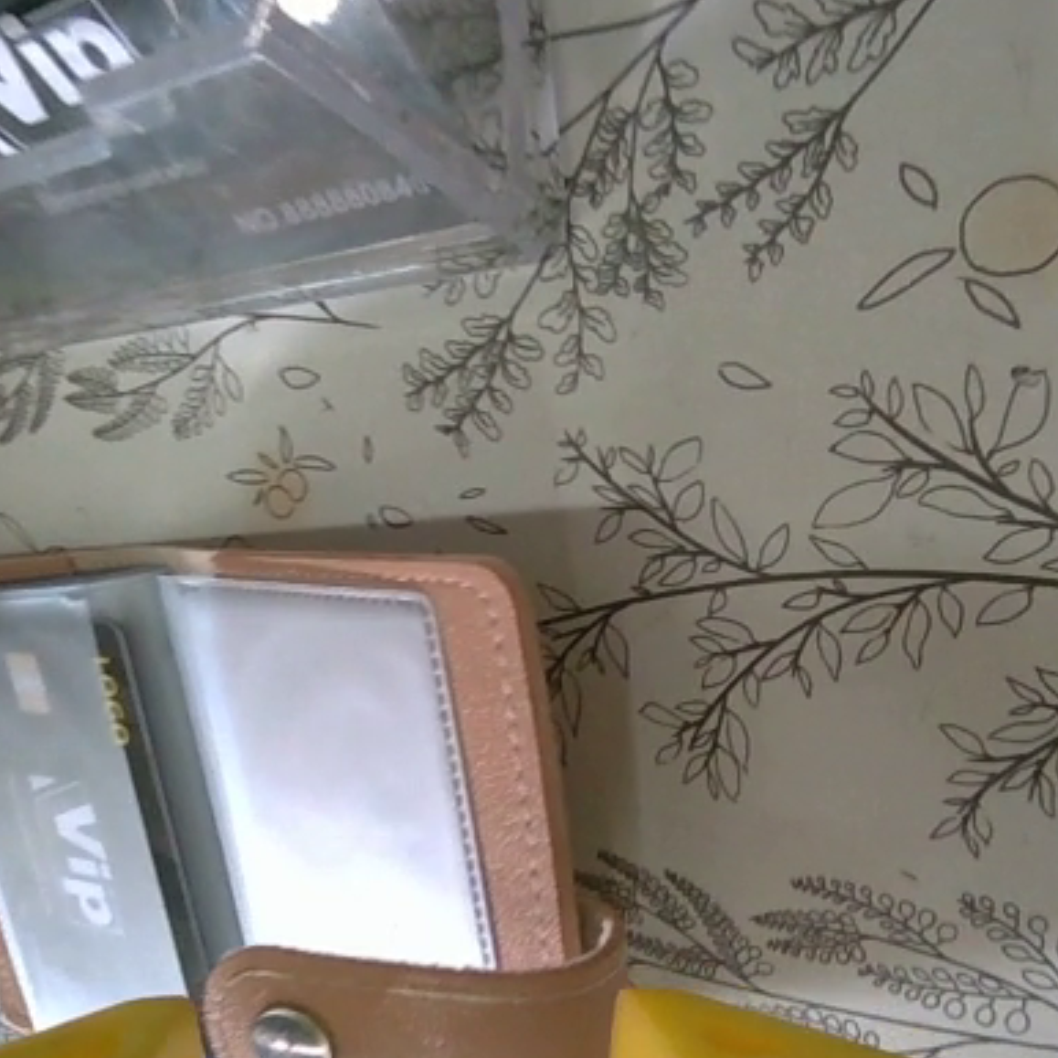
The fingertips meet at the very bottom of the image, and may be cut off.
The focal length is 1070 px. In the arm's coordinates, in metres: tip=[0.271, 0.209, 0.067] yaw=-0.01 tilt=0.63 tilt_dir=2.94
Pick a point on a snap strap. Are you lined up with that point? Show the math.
Snap strap: at (415, 1031)
Where the gripper would land if it went straight down: (585, 869)
Gap right in the picture ≈ -0.012 m
Gap up in the picture ≈ -0.016 m
Picture right, in the arm's axes = (cos(yaw), sin(yaw)) = (cos(-0.01), sin(-0.01)) = (1.000, -0.010)
Picture up, in the arm's axes = (-sin(yaw), cos(yaw)) = (0.010, 1.000)
Move = gap right · picture right + gap up · picture up = -0.012 · (1.000, -0.010) + (-0.016) · (0.010, 1.000) = (-0.012, -0.016) m
Target = tip + move = (0.271, 0.209) + (-0.012, -0.016) = (0.259, 0.193) m
Distance to move = √((-0.012)² + (-0.016)²) = 0.02000 m
Lined up (within 0.02 m)? 0.02000 ≥ 0.02, so no
